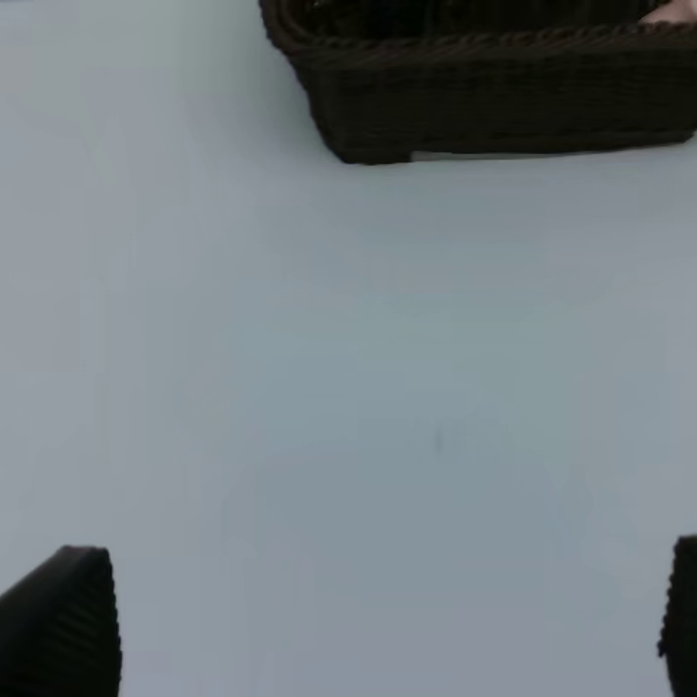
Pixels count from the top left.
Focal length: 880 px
Q1. What is the forward (approach-axis) distance from the jaw tips to the dark basket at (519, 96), in mm?
A1. Around 401 mm.

Q2. Give the two-axis move, ignoring depth, that centers the gripper on the dark basket. Answer in mm.
A2. Right by 83 mm, up by 15 mm.

